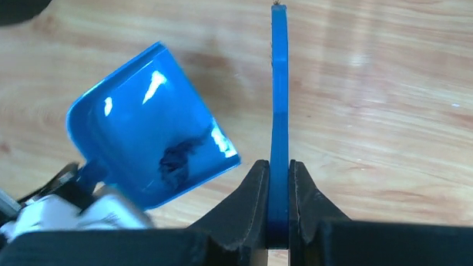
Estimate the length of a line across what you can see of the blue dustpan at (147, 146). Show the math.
True size ≈ 11.8 cm
Opposite edges: (102, 80), (180, 194)
Size in the image = √((180 - 102)² + (194 - 80)²) = 138 px
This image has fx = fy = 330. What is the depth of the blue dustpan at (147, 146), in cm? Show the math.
Depth = focal length · true size / size in the image = 330 · 11.8 / 138 = 28.2 cm
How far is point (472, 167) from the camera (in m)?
0.337
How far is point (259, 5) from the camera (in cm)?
32.1
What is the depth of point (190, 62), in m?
0.345
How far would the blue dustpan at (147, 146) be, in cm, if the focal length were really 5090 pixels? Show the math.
Depth = focal length · true size / size in the image = 5090 · 11.8 / 138 = 435.2 cm
